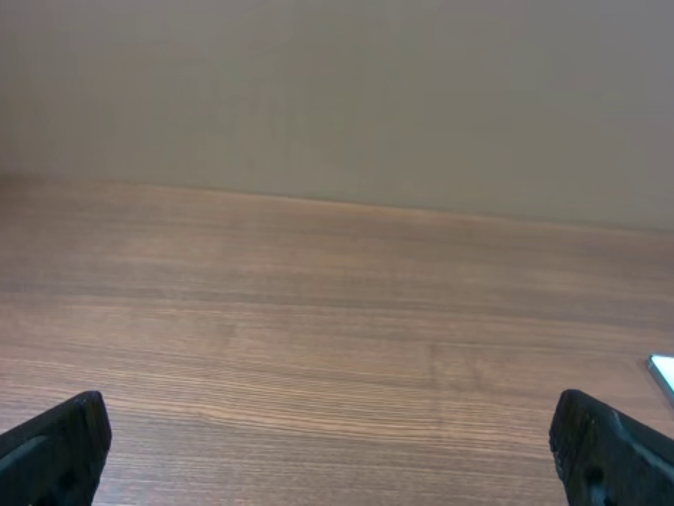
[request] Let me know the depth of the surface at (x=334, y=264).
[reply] 0.486 m.
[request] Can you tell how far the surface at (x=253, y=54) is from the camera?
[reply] 0.547 m.
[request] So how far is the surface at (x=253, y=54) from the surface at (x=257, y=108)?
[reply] 0.065 m.
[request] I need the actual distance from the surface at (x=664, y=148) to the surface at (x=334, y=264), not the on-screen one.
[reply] 0.465 m.
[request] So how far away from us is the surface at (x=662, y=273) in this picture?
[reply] 0.533 m.
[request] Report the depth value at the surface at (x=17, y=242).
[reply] 0.470 m.
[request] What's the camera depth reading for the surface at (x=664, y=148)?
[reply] 0.589 m.
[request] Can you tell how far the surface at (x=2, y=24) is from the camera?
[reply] 0.535 m.
